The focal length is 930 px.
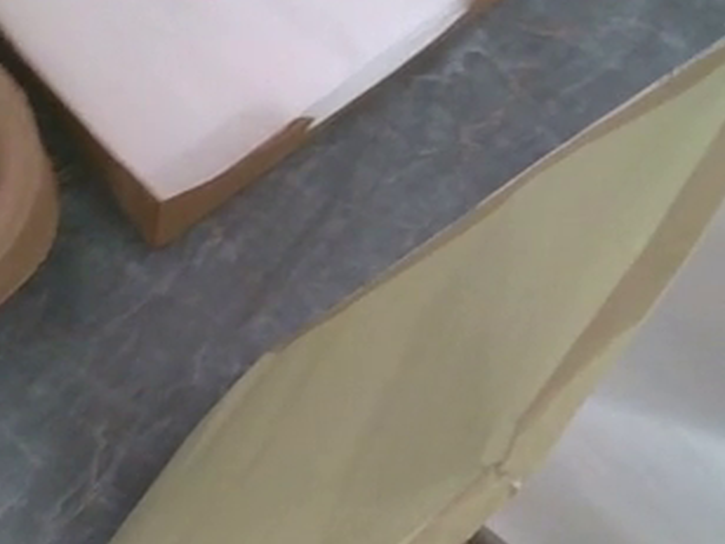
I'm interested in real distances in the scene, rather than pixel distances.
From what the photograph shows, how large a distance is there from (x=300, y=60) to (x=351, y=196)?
5.8 centimetres

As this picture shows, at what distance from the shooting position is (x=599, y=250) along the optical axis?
9.0cm

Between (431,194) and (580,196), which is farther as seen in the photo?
(431,194)

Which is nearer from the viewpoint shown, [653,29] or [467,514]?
[467,514]

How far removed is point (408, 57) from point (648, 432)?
0.19 m

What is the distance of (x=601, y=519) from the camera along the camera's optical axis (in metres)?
0.24

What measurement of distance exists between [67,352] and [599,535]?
19.7cm

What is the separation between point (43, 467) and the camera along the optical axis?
323 millimetres

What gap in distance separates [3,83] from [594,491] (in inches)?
7.60

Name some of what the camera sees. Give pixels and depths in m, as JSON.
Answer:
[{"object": "cream paper bag", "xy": [431, 406], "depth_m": 0.099}]

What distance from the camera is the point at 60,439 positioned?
0.33 meters

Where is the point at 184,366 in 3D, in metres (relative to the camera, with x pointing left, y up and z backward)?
(0.067, -0.035, -0.344)

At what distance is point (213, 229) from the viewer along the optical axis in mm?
358

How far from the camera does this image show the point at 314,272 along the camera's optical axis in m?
0.36

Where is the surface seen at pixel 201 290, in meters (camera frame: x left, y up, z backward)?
(0.062, -0.007, -0.351)

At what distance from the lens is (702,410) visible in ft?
0.65

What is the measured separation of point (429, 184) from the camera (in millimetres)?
383

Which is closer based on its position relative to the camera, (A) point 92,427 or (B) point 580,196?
(B) point 580,196
